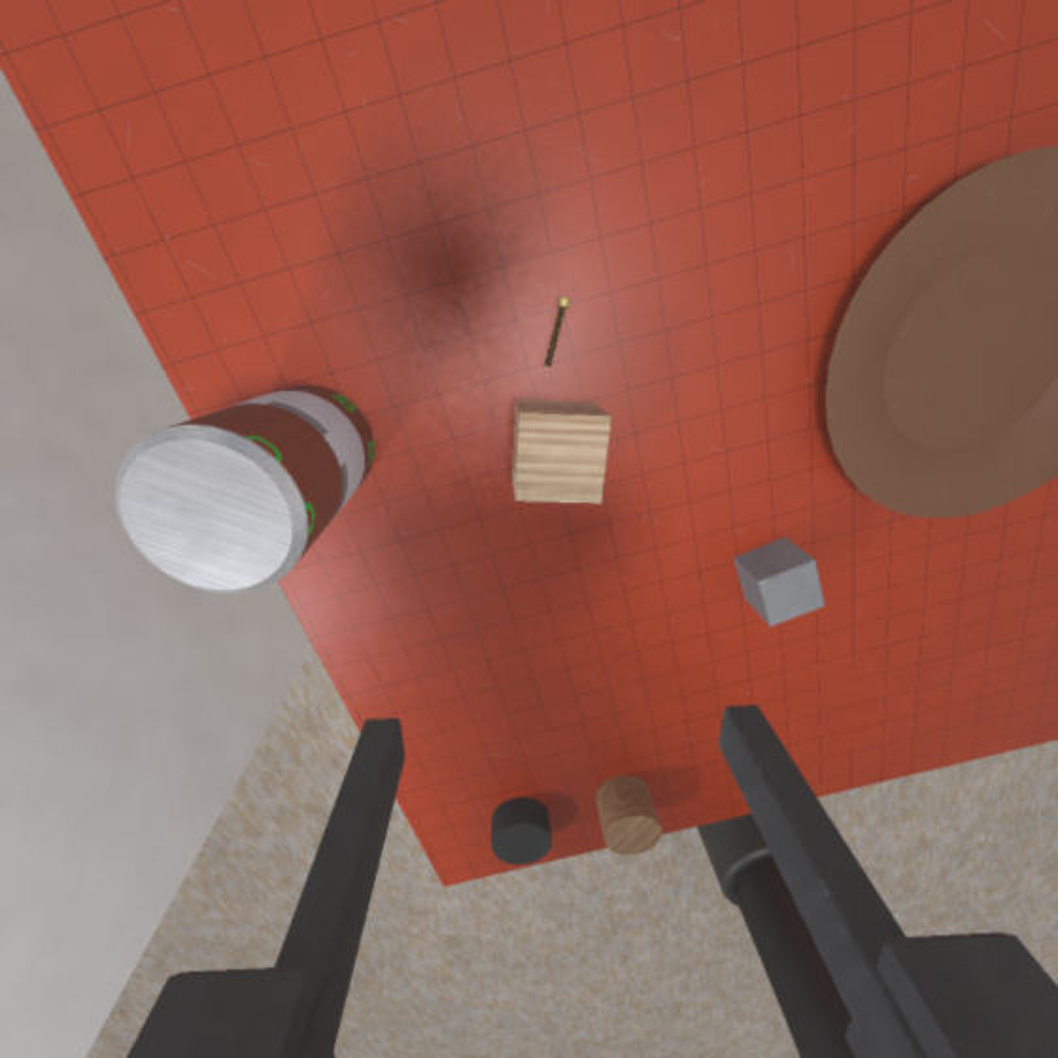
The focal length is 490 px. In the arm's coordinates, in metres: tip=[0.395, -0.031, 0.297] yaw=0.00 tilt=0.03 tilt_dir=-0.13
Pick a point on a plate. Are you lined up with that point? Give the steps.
Plate: pixel (956, 350)
Where the gripper would land: (521, 484)
Gap right in the picture ≈ 0.257 m
Gap up in the picture ≈ 0.074 m
Picture right, in the arm's axes = (cos(yaw), sin(yaw)) = (cos(0.00), sin(0.00)) = (1.000, 0.000)
Picture up, in the arm's axes = (-sin(yaw), cos(yaw)) = (0.000, 1.000)
Move = gap right * picture right + gap up * picture up = 0.257 * (1.000, 0.000) + 0.074 * (0.000, 1.000) = (0.257, 0.074) m
Goal = tip + move = (0.395, -0.031) + (0.257, 0.074) = (0.652, 0.043) m
Distance to move = sqrt(0.257^2 + 0.074^2) = 0.267 m
Lined up (within 0.02 m)? 0.267 >= 0.02, so no
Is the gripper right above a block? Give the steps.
Block: pixel (560, 450)
Where the gripper would land: (521, 484)
Gap right in the picture ≈ 0.018 m
Gap up in the picture ≈ 0.033 m
Picture right, in the arm's axes = (cos(yaw), sin(yaw)) = (cos(0.00), sin(0.00)) = (1.000, 0.000)
Picture up, in the arm's axes = (-sin(yaw), cos(yaw)) = (0.000, 1.000)
Move = gap right * picture right + gap up * picture up = 0.018 * (1.000, 0.000) + 0.033 * (0.000, 1.000) = (0.018, 0.033) m
Goal = tip + move = (0.395, -0.031) + (0.018, 0.033) = (0.413, 0.002) m
Distance to move = sqrt(0.018^2 + 0.033^2) = 0.038 m
Lined up (within 0.02 m)? 0.038 >= 0.02, so no
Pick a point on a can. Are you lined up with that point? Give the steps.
Can: pixel (244, 486)
Where the gripper would land: (521, 484)
Gap right in the picture ≈ -0.103 m
Gap up in the picture ≈ 0.043 m
Picture right, in the arm's axes = (cos(yaw), sin(yaw)) = (cos(0.00), sin(0.00)) = (1.000, 0.000)
Picture up, in the arm's axes = (-sin(yaw), cos(yaw)) = (0.000, 1.000)
Move = gap right * picture right + gap up * picture up = -0.103 * (1.000, 0.000) + 0.043 * (0.000, 1.000) = (-0.103, 0.043) m
Goal = tip + move = (0.395, -0.031) + (-0.103, 0.043) = (0.292, 0.012) m
Distance to move = sqrt((-0.103)^2 + 0.043^2) = 0.112 m
Lined up (within 0.02 m)? 0.112 >= 0.02, so no
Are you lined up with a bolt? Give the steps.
Bolt: pixel (552, 344)
Where the gripper would land: (521, 484)
Gap right in the picture ≈ 0.019 m
Gap up in the picture ≈ 0.082 m
Picture right, in the arm's axes = (cos(yaw), sin(yaw)) = (cos(0.00), sin(0.00)) = (1.000, 0.000)
Picture up, in the arm's axes = (-sin(yaw), cos(yaw)) = (0.000, 1.000)
Move = gap right * picture right + gap up * picture up = 0.019 * (1.000, 0.000) + 0.082 * (0.000, 1.000) = (0.019, 0.082) m
Goal = tip + move = (0.395, -0.031) + (0.019, 0.082) = (0.414, 0.051) m
Distance to move = sqrt(0.019^2 + 0.082^2) = 0.084 m
Lined up (within 0.02 m)? 0.084 >= 0.02, so no
